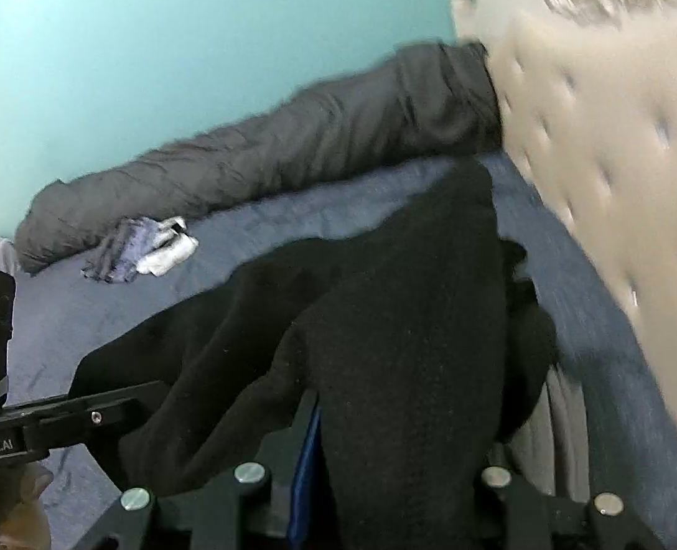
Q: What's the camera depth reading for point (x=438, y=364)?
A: Approx. 94 millimetres.
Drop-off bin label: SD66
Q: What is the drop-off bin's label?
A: SD66
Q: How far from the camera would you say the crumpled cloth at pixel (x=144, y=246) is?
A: Approx. 946 millimetres.
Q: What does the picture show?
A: A gripper is at a large piece of black fabric over a bed with a dark blue sheet, a rolled grey cover along a teal wall, and a cream tufted headboard.
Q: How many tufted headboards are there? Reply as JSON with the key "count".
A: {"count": 1}
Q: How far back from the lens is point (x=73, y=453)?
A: Approx. 483 millimetres.
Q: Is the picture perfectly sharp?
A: No, slightly soft and grainy
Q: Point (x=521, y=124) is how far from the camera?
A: Approx. 627 millimetres.
